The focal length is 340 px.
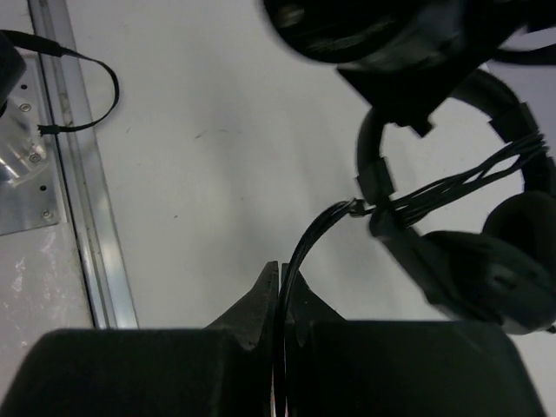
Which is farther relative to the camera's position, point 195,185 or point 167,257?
point 195,185

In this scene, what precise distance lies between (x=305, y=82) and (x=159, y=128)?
22.4 cm

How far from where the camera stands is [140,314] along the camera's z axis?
353 millimetres

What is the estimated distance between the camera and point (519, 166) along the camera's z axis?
26.6 centimetres

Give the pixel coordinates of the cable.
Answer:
(321,229)

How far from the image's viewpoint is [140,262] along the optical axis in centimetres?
36.6

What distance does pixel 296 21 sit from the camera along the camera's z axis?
0.108 metres

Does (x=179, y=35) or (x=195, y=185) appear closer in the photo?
(x=195, y=185)

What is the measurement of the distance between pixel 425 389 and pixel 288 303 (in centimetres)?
6.4

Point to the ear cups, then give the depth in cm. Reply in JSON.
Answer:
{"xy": [473, 261], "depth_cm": 23.0}

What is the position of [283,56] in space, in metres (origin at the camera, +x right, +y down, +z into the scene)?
(0.002, -0.230, 0.506)

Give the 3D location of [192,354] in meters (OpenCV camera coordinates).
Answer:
(-0.008, 0.014, 0.032)

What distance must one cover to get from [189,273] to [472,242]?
11.04 inches

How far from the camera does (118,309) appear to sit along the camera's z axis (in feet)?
1.138

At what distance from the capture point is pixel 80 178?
369mm

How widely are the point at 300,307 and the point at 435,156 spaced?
538mm

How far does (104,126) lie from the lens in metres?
0.393

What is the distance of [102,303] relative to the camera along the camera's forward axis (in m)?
0.343

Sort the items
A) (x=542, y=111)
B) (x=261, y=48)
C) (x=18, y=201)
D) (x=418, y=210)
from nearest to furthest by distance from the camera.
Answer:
(x=418, y=210)
(x=18, y=201)
(x=261, y=48)
(x=542, y=111)
